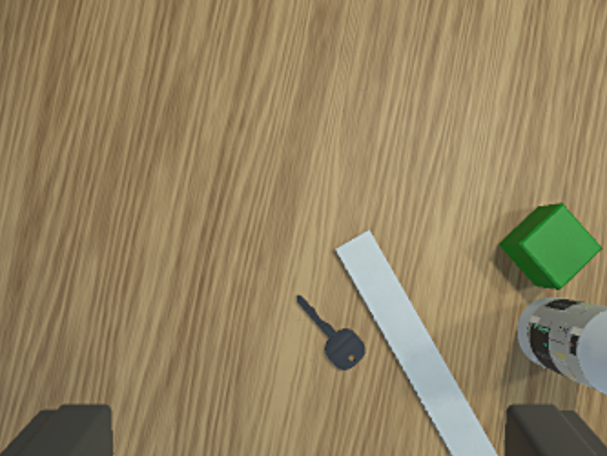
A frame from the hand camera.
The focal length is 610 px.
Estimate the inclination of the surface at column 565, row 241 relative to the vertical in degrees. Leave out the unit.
90
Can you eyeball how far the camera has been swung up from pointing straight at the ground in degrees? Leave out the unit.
3
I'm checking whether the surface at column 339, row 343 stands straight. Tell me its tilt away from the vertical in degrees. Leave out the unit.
89
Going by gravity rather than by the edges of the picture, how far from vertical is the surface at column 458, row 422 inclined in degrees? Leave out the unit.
90
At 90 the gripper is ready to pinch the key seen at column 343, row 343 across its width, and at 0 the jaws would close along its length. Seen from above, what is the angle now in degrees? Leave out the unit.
48
